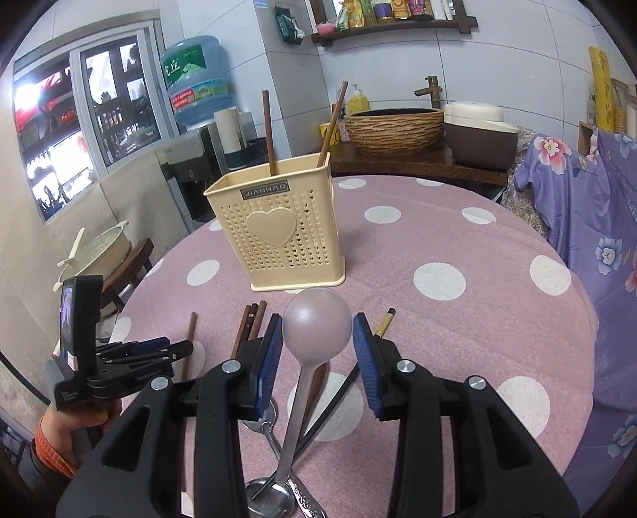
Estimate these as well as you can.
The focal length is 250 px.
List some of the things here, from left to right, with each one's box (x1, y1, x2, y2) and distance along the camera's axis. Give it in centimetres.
- wooden stool: [100, 238, 154, 312], 47.2 cm
- cream plastic utensil basket: [204, 153, 345, 291], 26.9 cm
- paper towel roll: [214, 107, 243, 154], 71.6 cm
- brown wooden chopstick: [248, 300, 267, 340], 30.6 cm
- black chopstick: [251, 308, 396, 500], 16.5 cm
- brown wooden chopstick: [302, 362, 329, 431], 21.1 cm
- woven basin: [345, 108, 444, 154], 66.1 cm
- yellow soap bottle: [347, 84, 370, 115], 96.2 cm
- brown rice cooker: [444, 102, 519, 171], 48.2 cm

